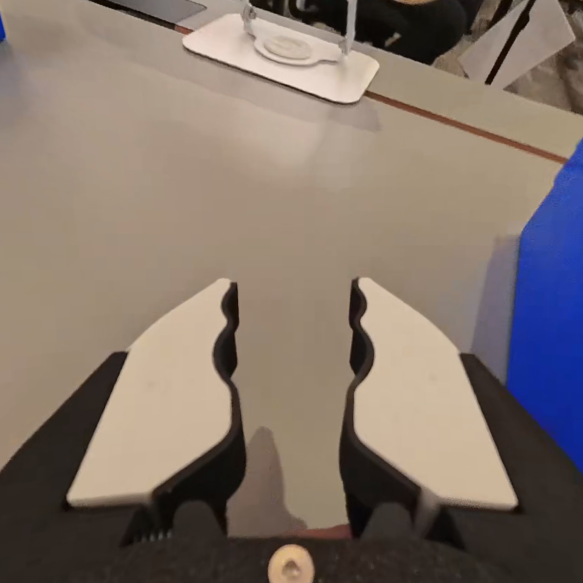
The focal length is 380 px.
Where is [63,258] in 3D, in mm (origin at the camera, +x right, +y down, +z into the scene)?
(-143, -20, 239)

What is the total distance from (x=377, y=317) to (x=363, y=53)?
58.3 cm

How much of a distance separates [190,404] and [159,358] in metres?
0.02

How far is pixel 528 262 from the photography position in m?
0.28

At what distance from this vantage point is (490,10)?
3.87m

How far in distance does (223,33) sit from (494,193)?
394 millimetres

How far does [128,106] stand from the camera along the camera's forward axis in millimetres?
363

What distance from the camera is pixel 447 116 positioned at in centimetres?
47.3

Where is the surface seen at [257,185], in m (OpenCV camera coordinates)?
(-0.028, -0.088, 0.321)

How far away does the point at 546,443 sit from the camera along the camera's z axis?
0.225 ft

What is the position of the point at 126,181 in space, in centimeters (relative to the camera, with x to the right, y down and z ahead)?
(-12.7, -8.4, 29.6)

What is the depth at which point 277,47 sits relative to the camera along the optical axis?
48.7 cm

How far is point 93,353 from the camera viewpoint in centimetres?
20.2

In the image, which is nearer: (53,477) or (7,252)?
(53,477)

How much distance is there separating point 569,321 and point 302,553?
19.0 centimetres

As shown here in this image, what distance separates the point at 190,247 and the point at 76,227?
0.249 ft

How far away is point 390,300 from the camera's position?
0.11m

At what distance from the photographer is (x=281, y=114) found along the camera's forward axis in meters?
0.41

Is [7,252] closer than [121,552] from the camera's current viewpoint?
No

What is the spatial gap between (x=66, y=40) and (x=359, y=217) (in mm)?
380
